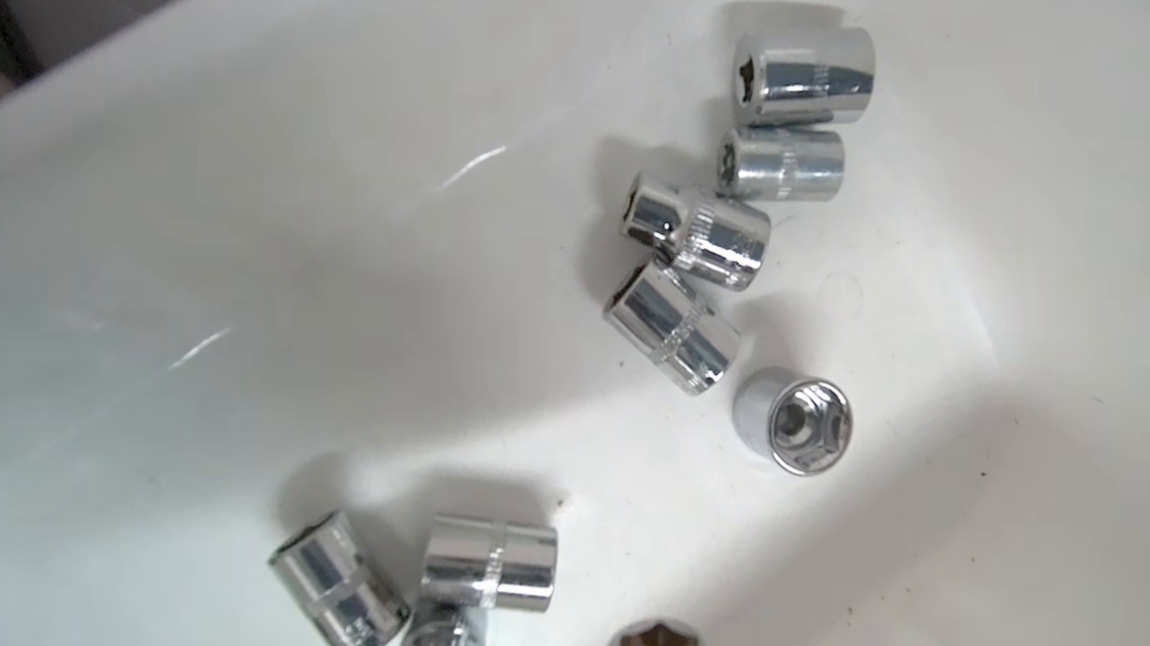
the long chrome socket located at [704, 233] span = 0.029 meters
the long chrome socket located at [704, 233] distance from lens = 0.130 meters
